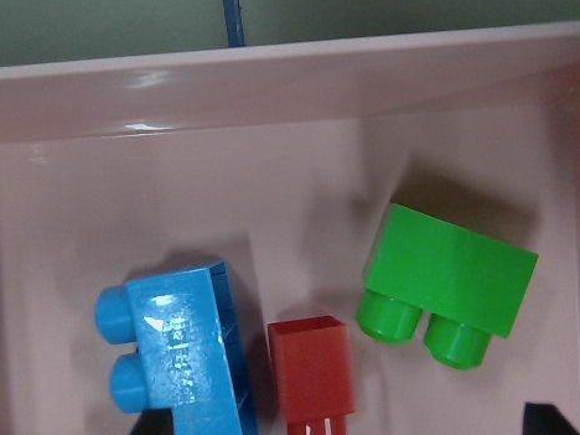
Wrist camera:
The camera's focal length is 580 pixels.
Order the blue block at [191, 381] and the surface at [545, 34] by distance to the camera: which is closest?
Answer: The surface at [545, 34]
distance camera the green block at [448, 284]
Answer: About 23.7 centimetres
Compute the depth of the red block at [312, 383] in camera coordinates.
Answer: About 24.4 centimetres
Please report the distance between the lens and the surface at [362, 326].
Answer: About 25.2 centimetres
